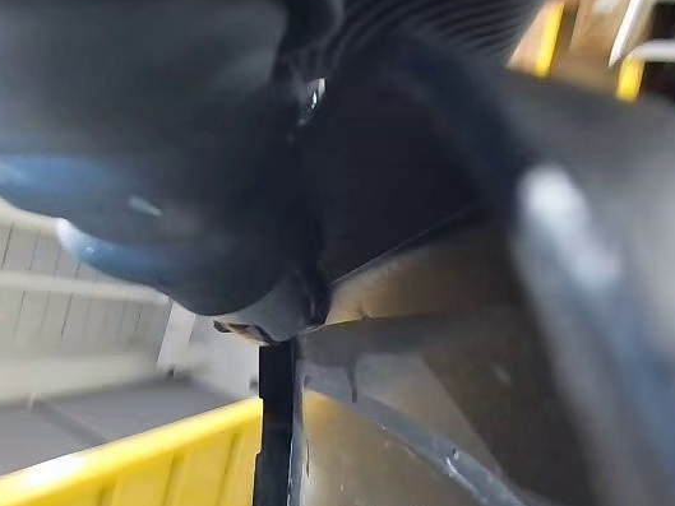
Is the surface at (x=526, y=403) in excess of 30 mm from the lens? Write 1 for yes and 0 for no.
1
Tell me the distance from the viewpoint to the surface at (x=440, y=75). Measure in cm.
Its depth is about 6.6 cm.
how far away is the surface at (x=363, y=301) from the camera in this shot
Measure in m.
Roughly 0.091 m.
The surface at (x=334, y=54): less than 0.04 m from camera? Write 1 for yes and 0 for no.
0
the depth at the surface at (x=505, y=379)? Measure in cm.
Roughly 7.0 cm from the viewpoint.
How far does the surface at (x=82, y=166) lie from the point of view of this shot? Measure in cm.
6.2 cm or so.
